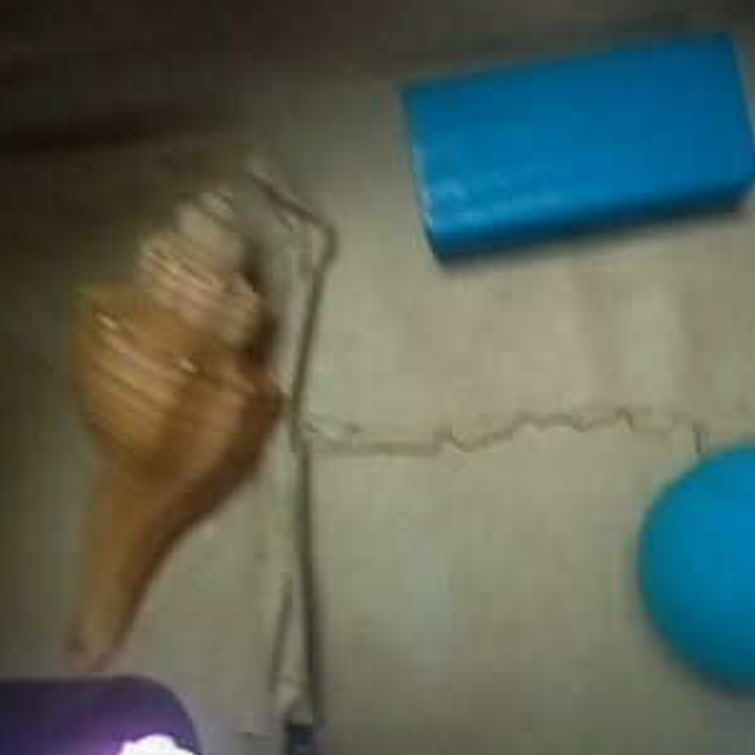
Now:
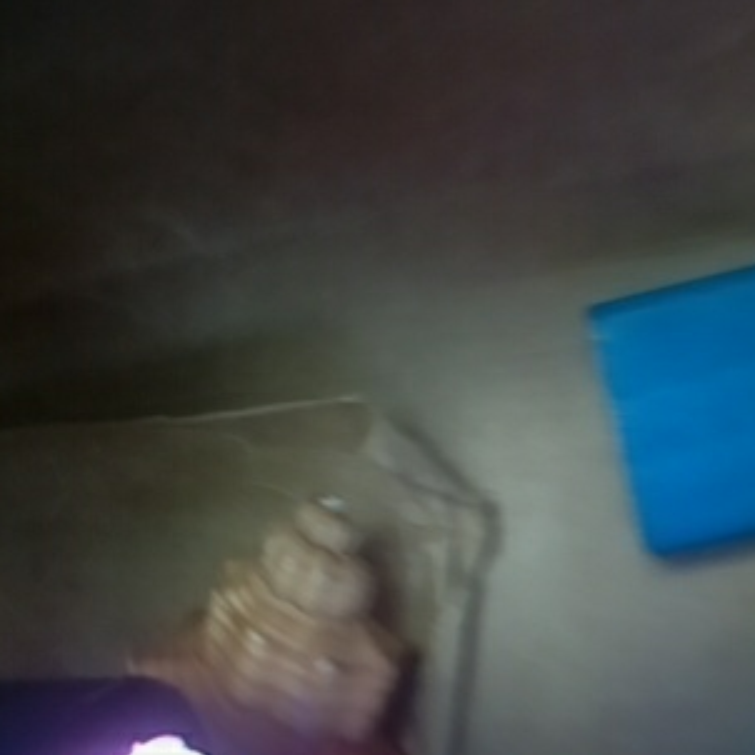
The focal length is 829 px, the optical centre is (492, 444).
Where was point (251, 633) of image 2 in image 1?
[170, 259]
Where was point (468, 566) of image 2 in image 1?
[314, 263]
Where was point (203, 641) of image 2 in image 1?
[133, 270]
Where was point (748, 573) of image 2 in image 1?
[500, 278]
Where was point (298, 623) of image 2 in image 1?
[201, 259]
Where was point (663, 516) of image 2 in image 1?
[446, 222]
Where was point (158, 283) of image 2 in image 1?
[101, 59]
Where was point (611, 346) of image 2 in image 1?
[417, 113]
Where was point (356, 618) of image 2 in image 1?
[238, 269]
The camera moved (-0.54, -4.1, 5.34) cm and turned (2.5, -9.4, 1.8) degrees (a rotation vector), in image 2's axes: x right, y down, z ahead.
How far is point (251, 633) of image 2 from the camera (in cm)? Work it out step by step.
In image 1: (170, 259)
Lens distortion: small
With the camera's turn undone = (170, 259) rotated by (-2.5, 9.4, -1.8) degrees = (316, 312)
Parallax in y = 312 - 633 = -321 px
Pixels from centre = 312 - 444 = -132 px
Depth = (focal length * move down - pixels from centre * move ahead) / parallax = (829 * (-4.1) - (-132) * 5.34) / (-321) = (-3398.9 - (-704.88)) / (-321) = -2694.02 / (-321) = 8.4 cm
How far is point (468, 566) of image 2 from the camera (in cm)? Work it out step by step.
In image 1: (314, 263)
Lens distortion: small
With the camera's turn undone = (314, 263) rotated by (-2.5, 9.4, -1.8) degrees = (449, 307)
Parallax in y = 307 - 566 = -259 px
Pixels from centre = 307 - 444 = -137 px
Depth = (focal length * move down - pixels from centre * move ahead) / parallax = (829 * (-4.1) - (-137) * 5.34) / (-259) = (-3398.9 - (-731.58)) / (-259) = -2667.32 / (-259) = 10.3 cm
